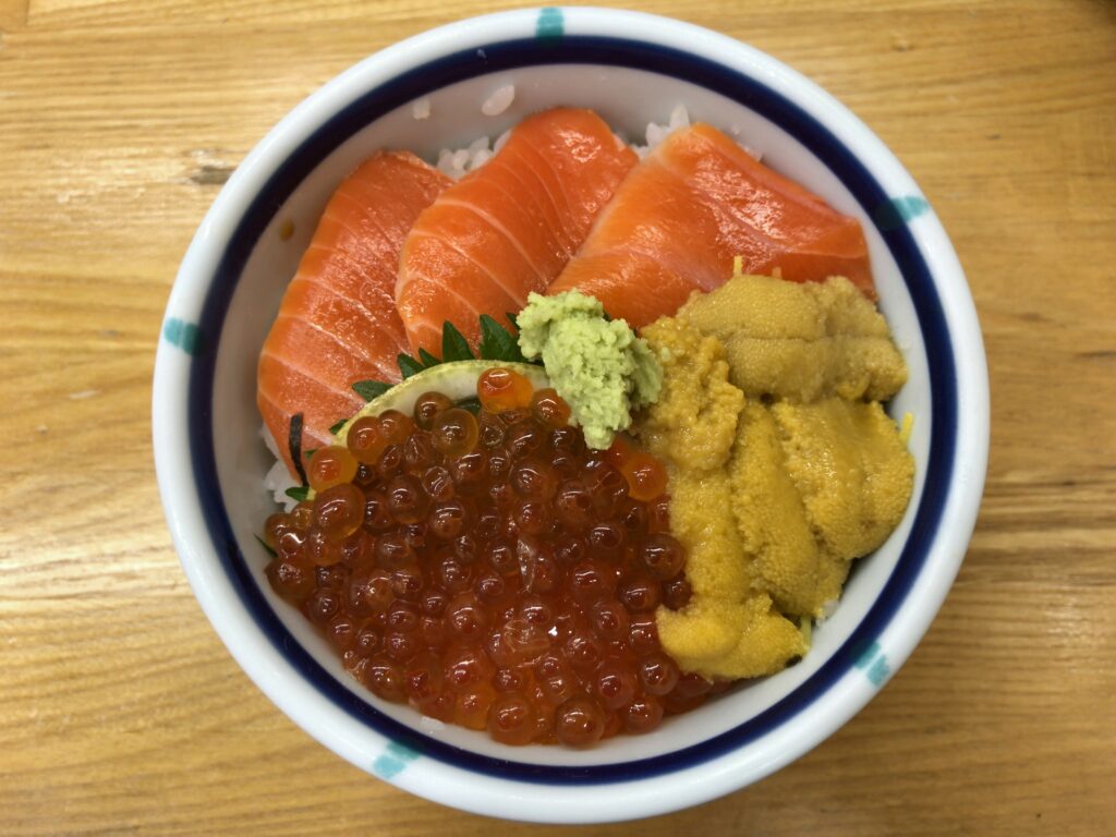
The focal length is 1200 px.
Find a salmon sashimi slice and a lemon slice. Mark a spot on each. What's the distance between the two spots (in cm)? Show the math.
Salmon sashimi slice: pixel (342, 301), depth: about 24.6 cm
Lemon slice: pixel (438, 383), depth: about 22.0 cm
Gap across the image: about 2.8 cm
Depth gap = 24.6 - 22.0 = 2.6 cm
Total distance = sqrt(gap across the image^2 + depth gap^2) = sqrt(2.8^2 + 2.6^2) = 3.8 cm
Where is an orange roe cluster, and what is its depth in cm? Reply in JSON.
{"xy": [493, 569], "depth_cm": 21.7}
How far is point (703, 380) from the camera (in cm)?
21.8
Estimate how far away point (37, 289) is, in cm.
28.0
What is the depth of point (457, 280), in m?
0.237
